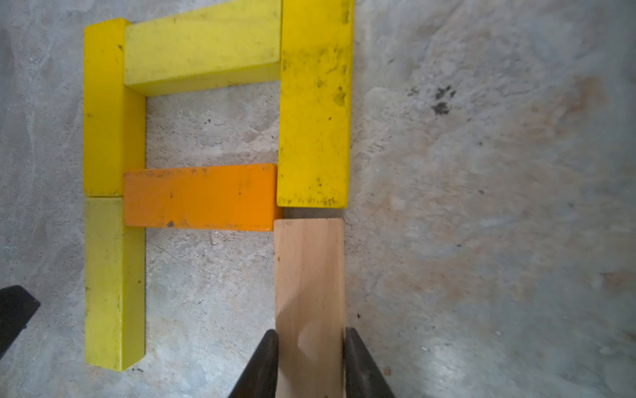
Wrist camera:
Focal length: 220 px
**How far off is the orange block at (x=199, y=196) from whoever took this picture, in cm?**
10.8

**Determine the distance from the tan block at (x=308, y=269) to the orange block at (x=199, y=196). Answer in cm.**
6.2

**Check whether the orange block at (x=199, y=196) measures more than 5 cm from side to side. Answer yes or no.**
No

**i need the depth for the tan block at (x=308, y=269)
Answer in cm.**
9.2

